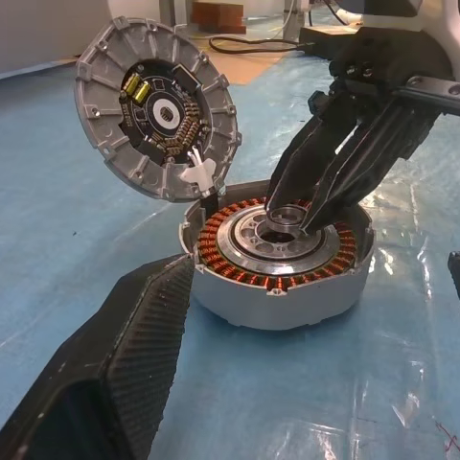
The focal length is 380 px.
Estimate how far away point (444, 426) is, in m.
0.142
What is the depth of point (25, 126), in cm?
38.3
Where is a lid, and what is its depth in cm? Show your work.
Position in the image: (157, 110)
Edges: (92, 43), (222, 178)
Span in pixels = sqrt((222 - 92)^2 + (178 - 43)^2) = 187 px
Actual span ≈ 8.6 cm
Depth = focal length * actual span / span in pixels = 380 * 8.6 / 187 = 17.5 cm
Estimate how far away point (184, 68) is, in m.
0.197
